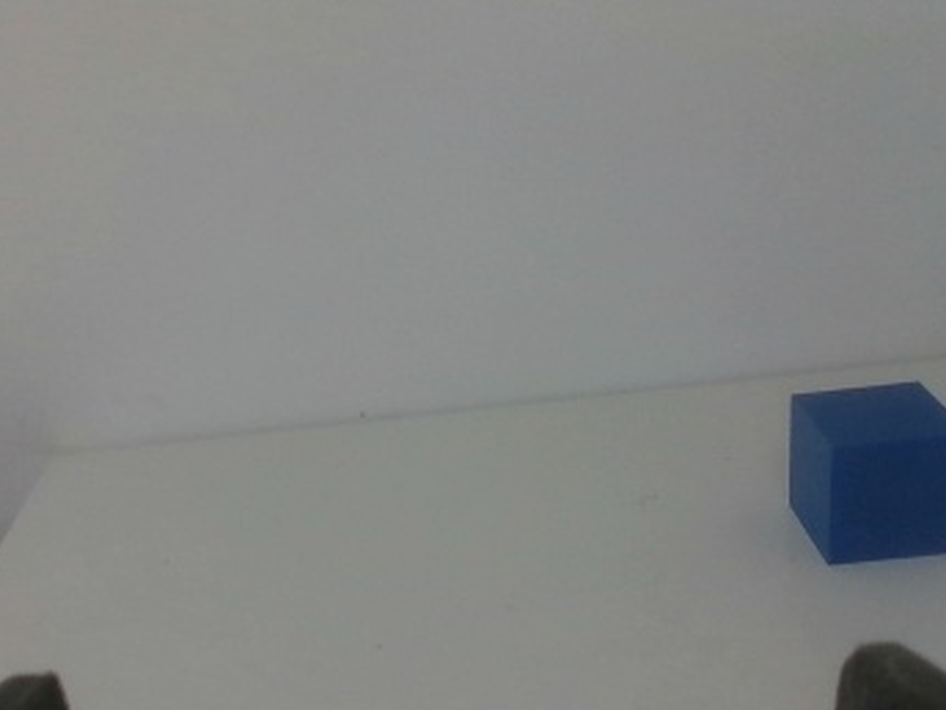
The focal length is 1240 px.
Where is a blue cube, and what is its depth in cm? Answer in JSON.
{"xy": [881, 444], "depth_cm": 45.5}
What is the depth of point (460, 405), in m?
0.649
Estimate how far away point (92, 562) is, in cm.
55.1
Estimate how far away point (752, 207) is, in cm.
61.0
